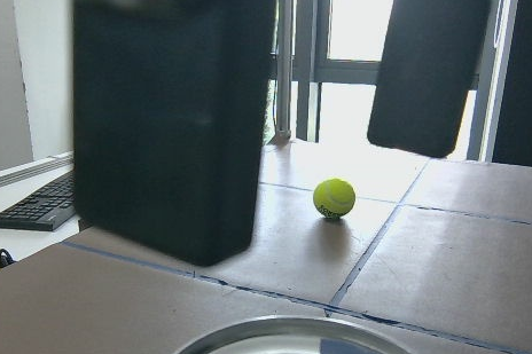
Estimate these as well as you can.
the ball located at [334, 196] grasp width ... 6 centimetres
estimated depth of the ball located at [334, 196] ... 83 centimetres
